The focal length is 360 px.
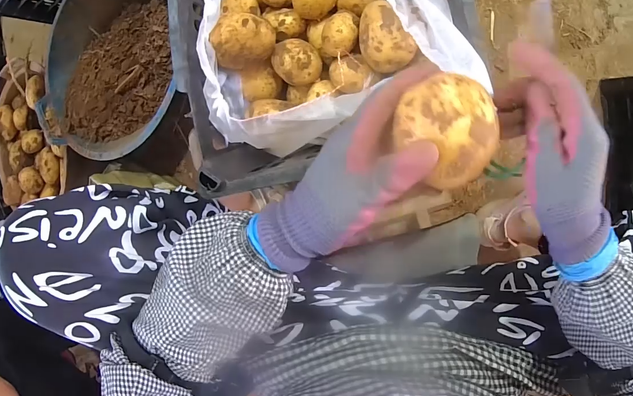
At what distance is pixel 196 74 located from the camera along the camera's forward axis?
39.2 centimetres

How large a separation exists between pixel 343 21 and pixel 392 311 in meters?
0.350

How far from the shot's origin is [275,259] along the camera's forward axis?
24.7 cm

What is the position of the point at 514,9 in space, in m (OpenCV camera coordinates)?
(0.355, -0.359, 0.520)

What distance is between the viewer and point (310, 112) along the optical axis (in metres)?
0.351

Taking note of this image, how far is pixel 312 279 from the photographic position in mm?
401

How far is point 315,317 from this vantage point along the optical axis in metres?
0.354

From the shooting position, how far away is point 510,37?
531 mm

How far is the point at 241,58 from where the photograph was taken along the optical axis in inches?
16.99

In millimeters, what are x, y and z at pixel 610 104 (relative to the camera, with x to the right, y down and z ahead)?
(589, -189, 517)

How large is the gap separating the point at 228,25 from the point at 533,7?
1.826 ft

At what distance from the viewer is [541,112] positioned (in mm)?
198

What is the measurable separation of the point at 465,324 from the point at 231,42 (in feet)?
1.399

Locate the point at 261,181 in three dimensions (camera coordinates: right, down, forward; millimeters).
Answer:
(-61, -17, 384)

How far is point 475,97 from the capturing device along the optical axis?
197 mm

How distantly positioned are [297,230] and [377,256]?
0.892 feet
